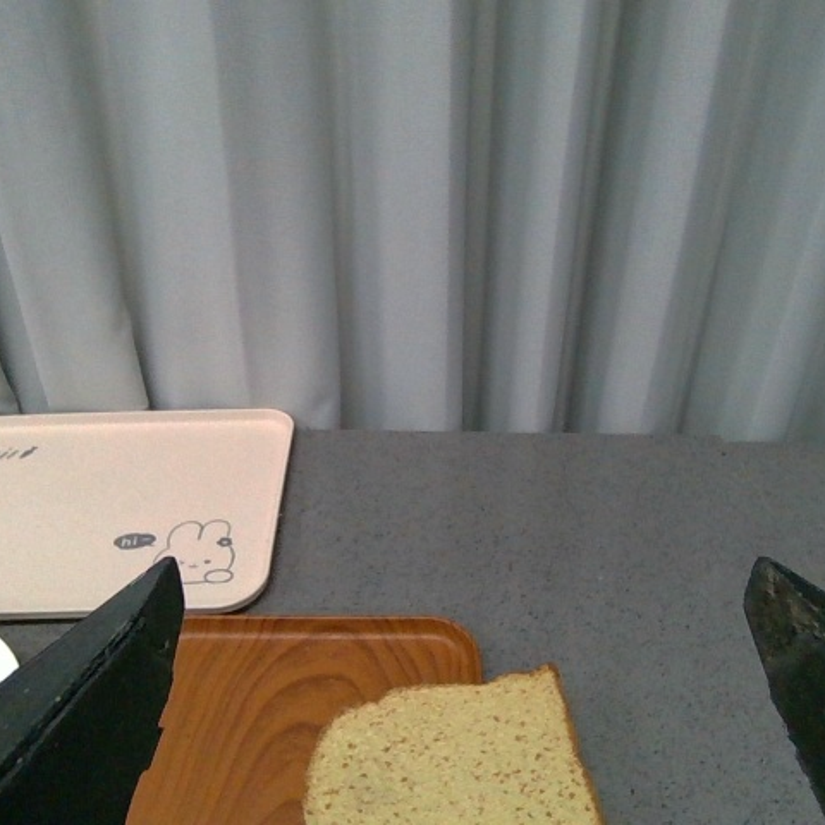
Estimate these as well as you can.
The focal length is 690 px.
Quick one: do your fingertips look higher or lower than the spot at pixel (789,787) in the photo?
Higher
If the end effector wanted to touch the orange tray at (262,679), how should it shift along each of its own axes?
9.1 centimetres left, then 28.3 centimetres down, then 21.1 centimetres forward
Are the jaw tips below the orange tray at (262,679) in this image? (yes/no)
No
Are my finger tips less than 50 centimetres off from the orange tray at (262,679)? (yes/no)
Yes
